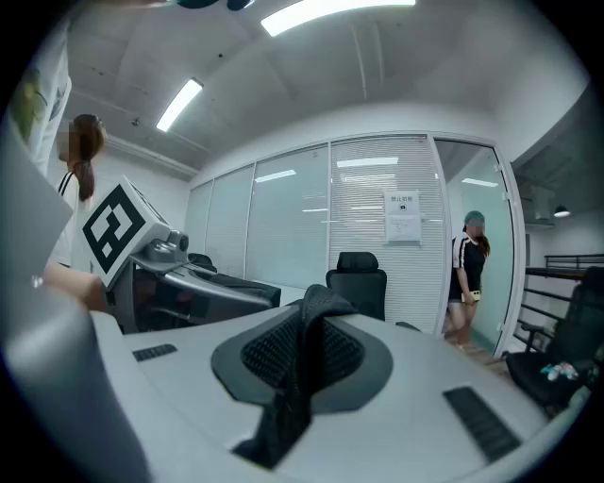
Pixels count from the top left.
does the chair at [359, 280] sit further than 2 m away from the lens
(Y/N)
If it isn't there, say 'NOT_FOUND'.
N
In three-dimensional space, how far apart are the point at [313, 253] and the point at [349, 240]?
0.38 m
